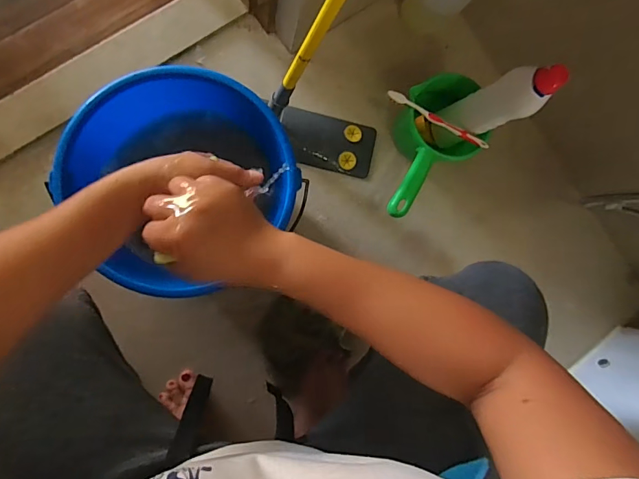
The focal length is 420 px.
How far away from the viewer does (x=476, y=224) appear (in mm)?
775

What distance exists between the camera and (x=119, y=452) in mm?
405

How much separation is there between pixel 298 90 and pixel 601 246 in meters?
0.634

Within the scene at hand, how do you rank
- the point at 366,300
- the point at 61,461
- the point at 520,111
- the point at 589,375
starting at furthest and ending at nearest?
1. the point at 589,375
2. the point at 520,111
3. the point at 61,461
4. the point at 366,300

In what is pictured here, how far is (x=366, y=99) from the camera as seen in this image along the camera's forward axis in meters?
0.750

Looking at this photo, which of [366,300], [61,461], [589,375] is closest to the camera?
[366,300]

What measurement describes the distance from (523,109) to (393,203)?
21.8 cm

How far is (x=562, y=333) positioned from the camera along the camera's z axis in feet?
2.739

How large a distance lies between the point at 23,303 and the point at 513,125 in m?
0.755

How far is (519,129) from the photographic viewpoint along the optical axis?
2.431 ft

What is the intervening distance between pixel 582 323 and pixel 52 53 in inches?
44.14

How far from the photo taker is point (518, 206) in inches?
30.78

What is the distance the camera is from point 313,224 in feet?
2.409

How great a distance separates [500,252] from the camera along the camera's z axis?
783 mm

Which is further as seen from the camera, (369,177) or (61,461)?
(369,177)

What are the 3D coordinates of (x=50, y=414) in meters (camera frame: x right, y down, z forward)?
(-0.252, 0.162, 0.388)

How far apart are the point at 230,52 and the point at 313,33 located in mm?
270

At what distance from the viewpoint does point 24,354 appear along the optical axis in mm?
407

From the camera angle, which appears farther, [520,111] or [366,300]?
[520,111]

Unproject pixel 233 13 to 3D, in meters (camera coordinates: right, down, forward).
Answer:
(-0.153, -0.401, 0.702)

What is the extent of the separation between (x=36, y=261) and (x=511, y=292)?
0.447 metres

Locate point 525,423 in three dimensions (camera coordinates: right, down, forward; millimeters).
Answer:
(128, 114, 277)

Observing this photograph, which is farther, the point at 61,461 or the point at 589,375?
the point at 589,375
